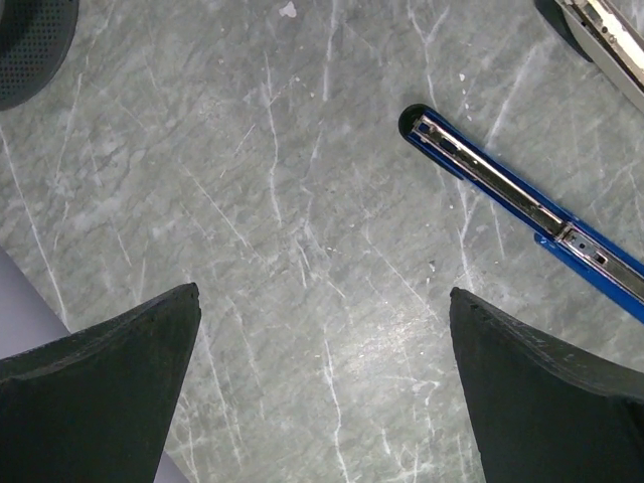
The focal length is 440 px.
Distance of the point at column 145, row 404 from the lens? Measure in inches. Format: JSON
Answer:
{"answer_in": 4.4}
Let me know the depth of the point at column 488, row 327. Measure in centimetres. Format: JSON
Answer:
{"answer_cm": 10.8}
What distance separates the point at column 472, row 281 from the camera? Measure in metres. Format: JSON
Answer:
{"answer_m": 0.345}
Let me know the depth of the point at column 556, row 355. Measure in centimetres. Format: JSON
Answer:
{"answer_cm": 8.6}
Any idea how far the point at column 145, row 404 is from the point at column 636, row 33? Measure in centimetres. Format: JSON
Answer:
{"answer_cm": 34.3}
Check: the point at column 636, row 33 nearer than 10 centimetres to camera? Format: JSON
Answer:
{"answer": false}
